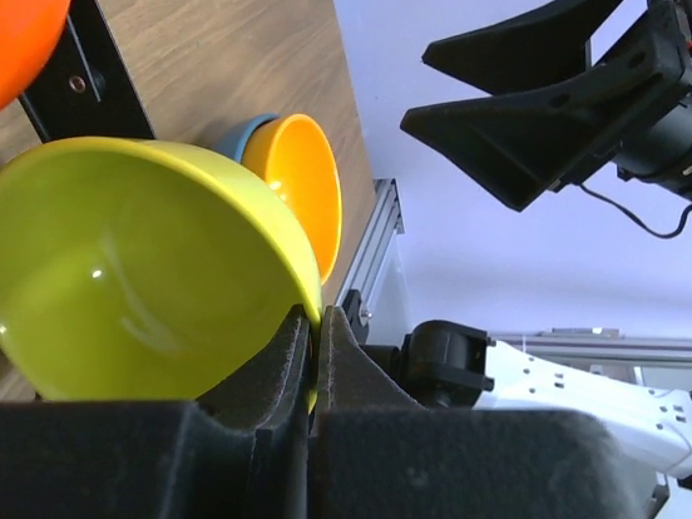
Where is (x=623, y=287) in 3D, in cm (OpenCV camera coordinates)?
(40.7, 4.1, 72.0)

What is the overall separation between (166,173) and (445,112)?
0.15 metres

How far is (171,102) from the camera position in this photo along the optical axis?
28.3 centimetres

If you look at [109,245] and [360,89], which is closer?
[109,245]

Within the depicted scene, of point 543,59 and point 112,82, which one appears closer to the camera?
point 112,82

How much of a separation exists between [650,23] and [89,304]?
26.5 cm

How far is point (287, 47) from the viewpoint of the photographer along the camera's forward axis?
426 millimetres

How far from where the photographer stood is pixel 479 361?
45.7 centimetres

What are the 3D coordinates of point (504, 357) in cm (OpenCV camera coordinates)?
(14.7, 9.1, 45.6)

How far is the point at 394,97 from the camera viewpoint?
64.5 cm

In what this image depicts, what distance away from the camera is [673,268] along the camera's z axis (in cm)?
67.9

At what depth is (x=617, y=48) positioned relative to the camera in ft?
0.85

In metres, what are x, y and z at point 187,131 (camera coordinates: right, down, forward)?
(-0.097, -0.078, 0.296)

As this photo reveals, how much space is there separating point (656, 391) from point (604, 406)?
2.36 inches

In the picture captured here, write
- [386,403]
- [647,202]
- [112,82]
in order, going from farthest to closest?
1. [647,202]
2. [112,82]
3. [386,403]

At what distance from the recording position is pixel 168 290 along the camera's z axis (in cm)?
17.8

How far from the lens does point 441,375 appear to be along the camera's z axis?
16.94 inches

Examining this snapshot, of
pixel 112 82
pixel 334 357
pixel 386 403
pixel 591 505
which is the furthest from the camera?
pixel 112 82

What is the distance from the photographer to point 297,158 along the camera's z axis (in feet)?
1.11

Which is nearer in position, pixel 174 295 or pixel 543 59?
pixel 174 295

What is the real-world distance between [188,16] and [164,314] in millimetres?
209

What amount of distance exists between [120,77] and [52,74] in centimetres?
2.3
